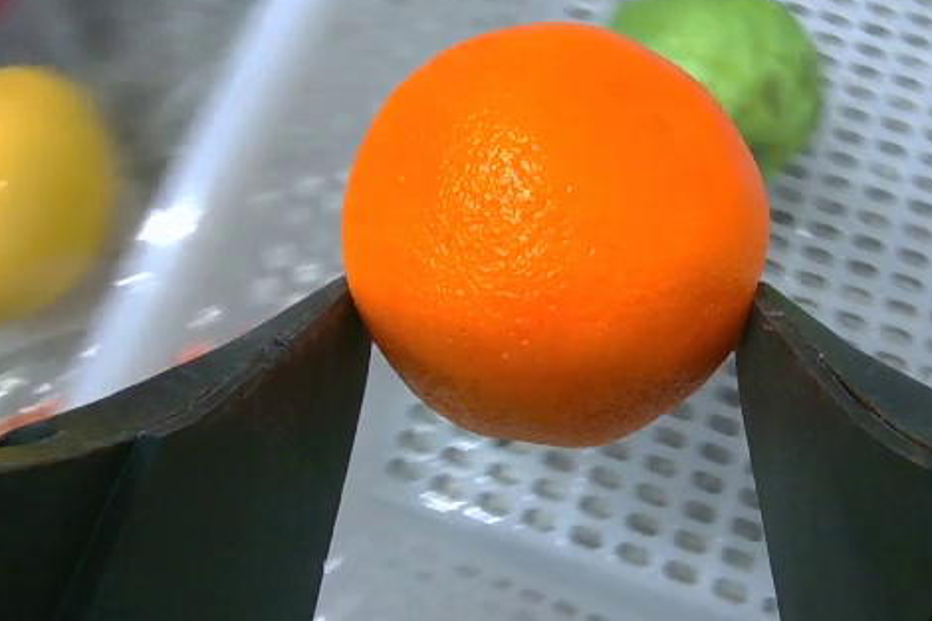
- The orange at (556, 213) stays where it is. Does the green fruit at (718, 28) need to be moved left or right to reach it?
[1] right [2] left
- 2
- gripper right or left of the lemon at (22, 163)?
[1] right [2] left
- 1
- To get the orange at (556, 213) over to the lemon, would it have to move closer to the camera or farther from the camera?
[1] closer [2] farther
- 2
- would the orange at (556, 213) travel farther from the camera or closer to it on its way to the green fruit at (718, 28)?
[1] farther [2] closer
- 1
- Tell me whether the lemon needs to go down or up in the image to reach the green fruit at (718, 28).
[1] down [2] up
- 2
